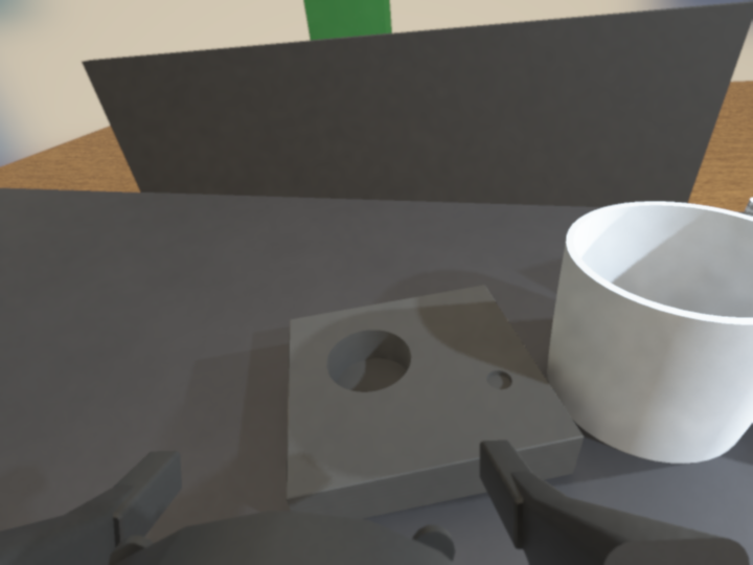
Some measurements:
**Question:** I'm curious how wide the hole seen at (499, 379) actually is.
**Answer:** 12 millimetres.

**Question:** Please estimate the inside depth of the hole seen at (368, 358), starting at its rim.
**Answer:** 22 millimetres.

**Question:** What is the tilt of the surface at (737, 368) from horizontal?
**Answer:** 89 degrees.

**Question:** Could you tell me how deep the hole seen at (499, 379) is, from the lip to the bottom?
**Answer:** 3 millimetres.

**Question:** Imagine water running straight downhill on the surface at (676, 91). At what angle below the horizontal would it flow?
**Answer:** 90 degrees.

